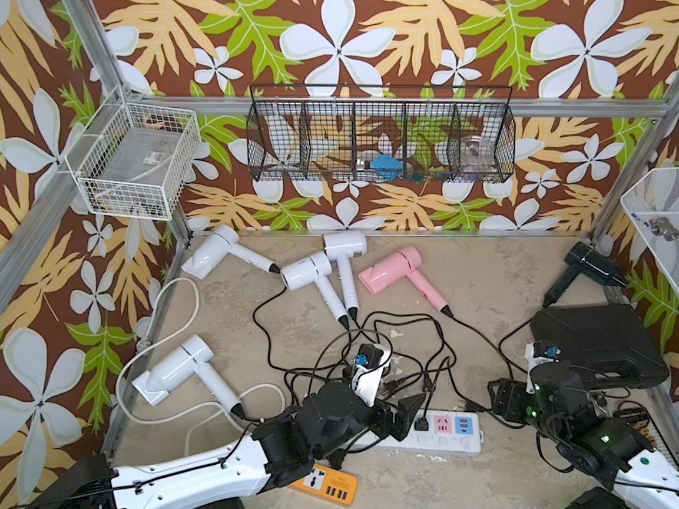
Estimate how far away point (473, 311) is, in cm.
106.9
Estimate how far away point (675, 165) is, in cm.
95.8
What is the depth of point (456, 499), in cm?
80.7
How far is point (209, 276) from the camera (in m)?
1.115
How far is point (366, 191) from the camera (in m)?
1.163
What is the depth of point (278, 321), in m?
1.055
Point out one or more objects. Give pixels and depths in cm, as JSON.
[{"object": "black hair dryer", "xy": [583, 257], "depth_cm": 111.0}, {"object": "black wire basket", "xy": [394, 134], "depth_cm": 98.8}, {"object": "metal clip in basket", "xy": [662, 225], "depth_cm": 87.4}, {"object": "blue object in basket", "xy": [389, 167], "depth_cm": 95.7}, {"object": "pink hair dryer", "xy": [402, 264], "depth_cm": 109.4}, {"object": "black plastic tool case", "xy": [602, 346], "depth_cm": 94.2}]
